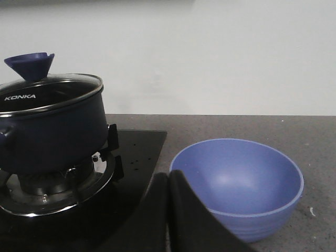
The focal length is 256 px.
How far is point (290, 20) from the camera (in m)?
0.544
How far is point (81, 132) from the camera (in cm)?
33.6
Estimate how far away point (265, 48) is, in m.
0.570
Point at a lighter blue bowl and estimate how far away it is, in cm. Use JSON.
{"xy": [238, 183], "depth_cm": 36.5}
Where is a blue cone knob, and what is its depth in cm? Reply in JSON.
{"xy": [30, 64], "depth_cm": 33.8}
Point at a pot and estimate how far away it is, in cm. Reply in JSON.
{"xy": [49, 129], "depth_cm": 30.8}
